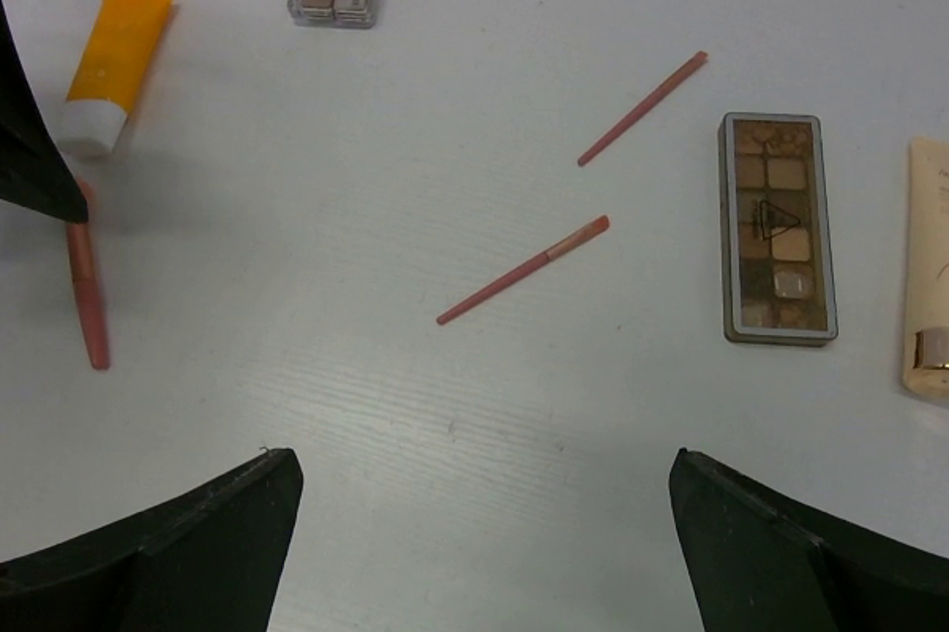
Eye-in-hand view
1. How far in front of the end effector tip, along its axis, is the brown palette? Answer in a sentence.
The axial distance from the jaws to the brown palette is 0.180m.
2. How far in front of the end effector tip, along its axis, is the beige tube near [948, 312]? Answer in a sentence.
The axial distance from the jaws to the beige tube near [948, 312] is 0.125m.
3. How far in front of the end effector tip, along its axis, is the thin pink stick near [687, 70]? Answer in a sentence.
The axial distance from the jaws to the thin pink stick near [687, 70] is 0.282m.
